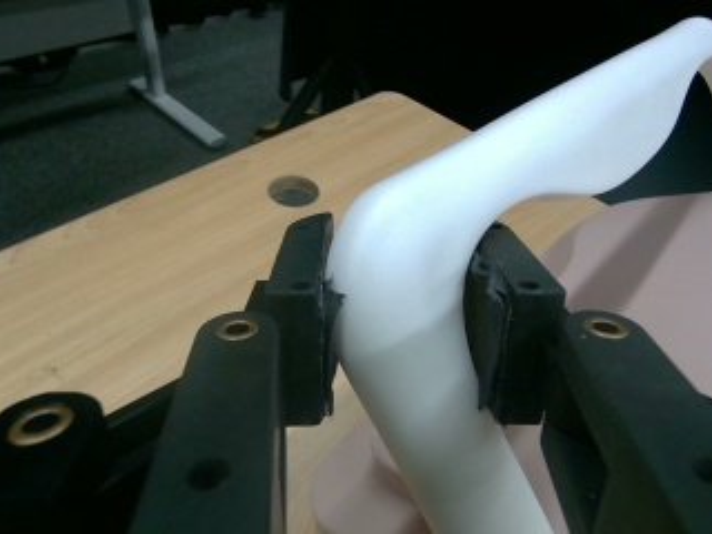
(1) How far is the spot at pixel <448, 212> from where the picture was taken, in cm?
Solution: 9.7 cm
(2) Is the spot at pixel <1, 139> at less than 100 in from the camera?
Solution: yep
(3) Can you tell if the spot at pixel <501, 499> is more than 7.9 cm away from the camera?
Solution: yep
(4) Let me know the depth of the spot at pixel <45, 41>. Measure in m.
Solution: 1.432 m
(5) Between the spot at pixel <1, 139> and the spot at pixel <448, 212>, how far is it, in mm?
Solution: 1878 mm
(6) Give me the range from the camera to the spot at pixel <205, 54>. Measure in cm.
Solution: 209.9 cm
